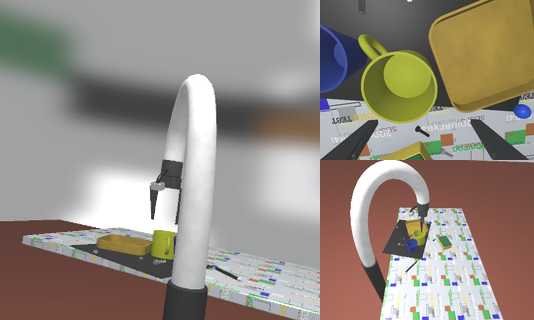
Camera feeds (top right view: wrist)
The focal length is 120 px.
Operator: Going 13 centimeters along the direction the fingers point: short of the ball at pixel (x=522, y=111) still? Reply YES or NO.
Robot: NO.
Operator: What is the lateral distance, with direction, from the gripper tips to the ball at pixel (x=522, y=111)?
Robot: Something like 17.2 centimeters to the right.
